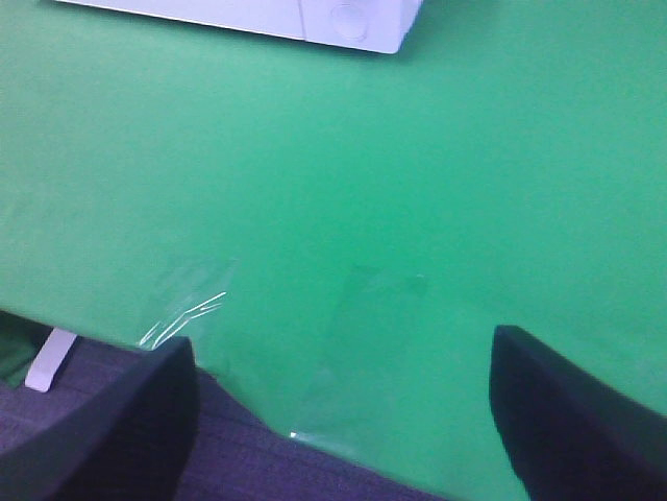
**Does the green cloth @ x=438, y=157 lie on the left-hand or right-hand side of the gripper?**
Right.

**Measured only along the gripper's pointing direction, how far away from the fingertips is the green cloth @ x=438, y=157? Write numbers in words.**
Thirty-two centimetres.

